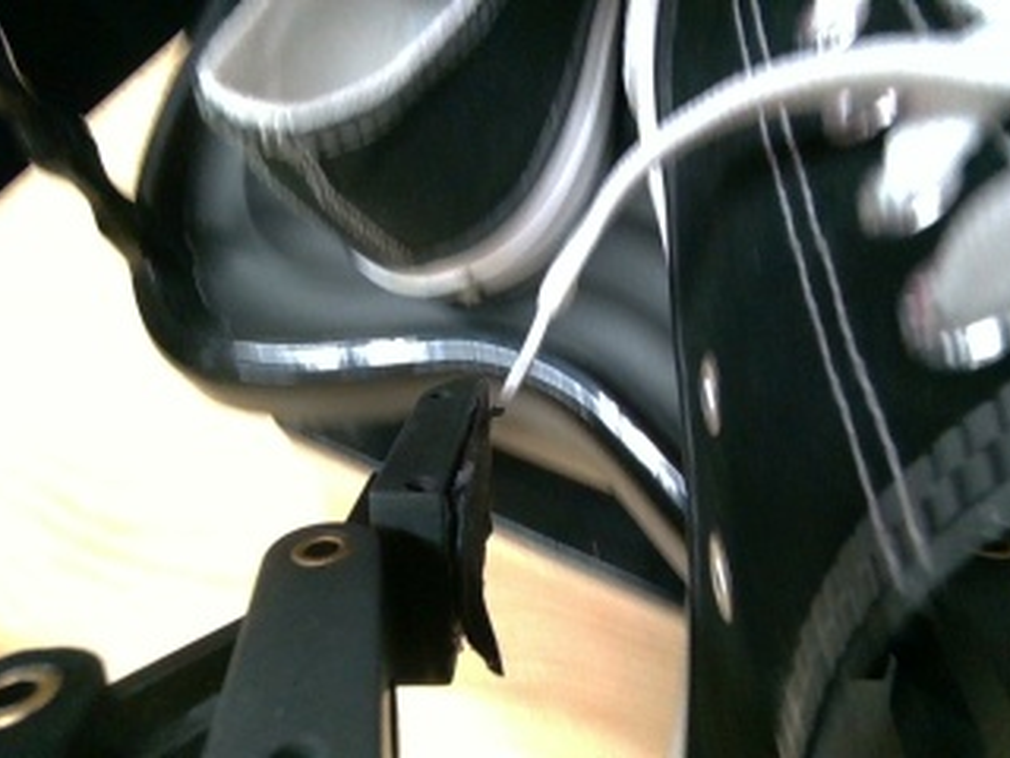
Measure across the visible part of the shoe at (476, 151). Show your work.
Actual size ≈ 7.0 cm
Edges: (247, 151), (607, 151)
Apparent size = 607 - 247 = 360 px
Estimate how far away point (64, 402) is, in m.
0.320
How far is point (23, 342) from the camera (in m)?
0.343
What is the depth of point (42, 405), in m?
0.321
